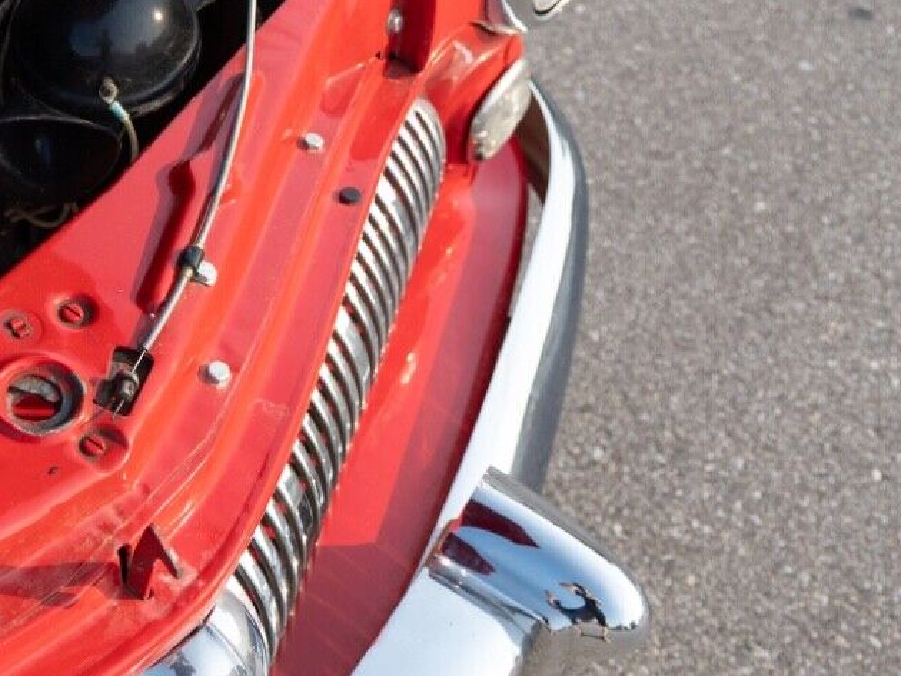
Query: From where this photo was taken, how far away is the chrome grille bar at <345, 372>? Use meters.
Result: 1.2
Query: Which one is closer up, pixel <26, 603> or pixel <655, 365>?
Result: pixel <26, 603>
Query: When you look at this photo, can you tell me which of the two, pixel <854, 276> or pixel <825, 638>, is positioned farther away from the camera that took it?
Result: pixel <854, 276>
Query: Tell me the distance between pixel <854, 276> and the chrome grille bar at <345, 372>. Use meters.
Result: 0.8
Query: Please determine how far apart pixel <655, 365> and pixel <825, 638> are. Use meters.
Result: 0.3
